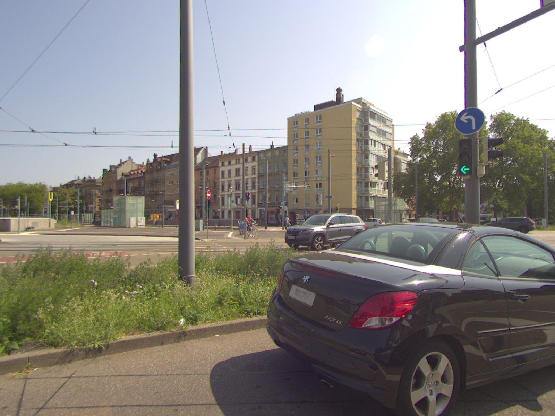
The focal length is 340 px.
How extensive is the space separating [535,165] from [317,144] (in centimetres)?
3687

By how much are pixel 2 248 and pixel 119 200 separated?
32651mm

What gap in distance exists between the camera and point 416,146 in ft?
226

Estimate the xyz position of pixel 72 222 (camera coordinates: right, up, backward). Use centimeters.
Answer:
(-3016, -202, -4862)

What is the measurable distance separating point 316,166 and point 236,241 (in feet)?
175

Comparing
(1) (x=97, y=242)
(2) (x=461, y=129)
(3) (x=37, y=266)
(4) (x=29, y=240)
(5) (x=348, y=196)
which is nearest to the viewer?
(3) (x=37, y=266)

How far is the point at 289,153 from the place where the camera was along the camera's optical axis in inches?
2961

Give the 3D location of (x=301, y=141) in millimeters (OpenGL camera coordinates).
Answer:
(5165, 13601, -73096)

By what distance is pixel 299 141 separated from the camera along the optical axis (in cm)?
7338

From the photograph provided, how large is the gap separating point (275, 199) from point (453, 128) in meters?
70.2

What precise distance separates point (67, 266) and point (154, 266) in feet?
5.35

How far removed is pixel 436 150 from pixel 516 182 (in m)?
13.1

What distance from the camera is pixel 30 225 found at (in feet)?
120

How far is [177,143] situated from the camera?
19.4 feet

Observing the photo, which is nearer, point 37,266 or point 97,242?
point 37,266

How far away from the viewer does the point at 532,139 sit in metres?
68.8

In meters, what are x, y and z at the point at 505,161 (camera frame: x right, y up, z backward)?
(41.93, 8.28, -65.44)

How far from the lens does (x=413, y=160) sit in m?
60.4

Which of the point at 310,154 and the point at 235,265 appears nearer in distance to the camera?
the point at 235,265

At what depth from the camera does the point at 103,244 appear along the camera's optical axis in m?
16.6

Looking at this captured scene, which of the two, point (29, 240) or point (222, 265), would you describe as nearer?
point (222, 265)

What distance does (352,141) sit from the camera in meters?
66.6

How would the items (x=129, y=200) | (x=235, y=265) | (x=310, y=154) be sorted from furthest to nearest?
(x=310, y=154), (x=129, y=200), (x=235, y=265)
